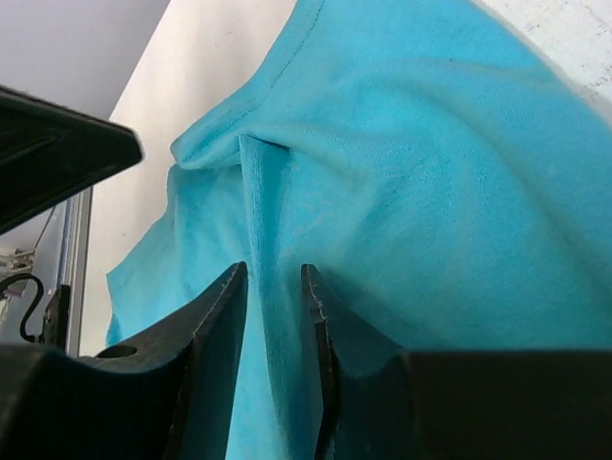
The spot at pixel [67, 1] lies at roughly 0.432 m from the camera.
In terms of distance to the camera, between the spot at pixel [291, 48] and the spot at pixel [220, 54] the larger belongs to the spot at pixel [220, 54].
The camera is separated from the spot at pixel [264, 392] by 0.158 m.
